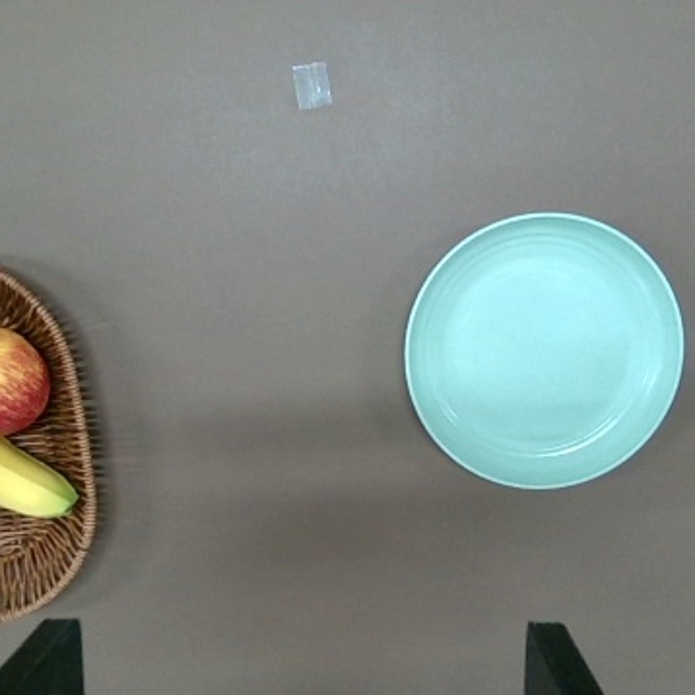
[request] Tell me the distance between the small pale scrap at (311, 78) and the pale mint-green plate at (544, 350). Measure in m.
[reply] 0.257 metres
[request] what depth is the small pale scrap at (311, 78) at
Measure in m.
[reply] 0.530 metres
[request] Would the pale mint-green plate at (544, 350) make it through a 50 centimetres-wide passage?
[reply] yes
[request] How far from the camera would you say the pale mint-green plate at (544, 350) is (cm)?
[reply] 55.0 centimetres
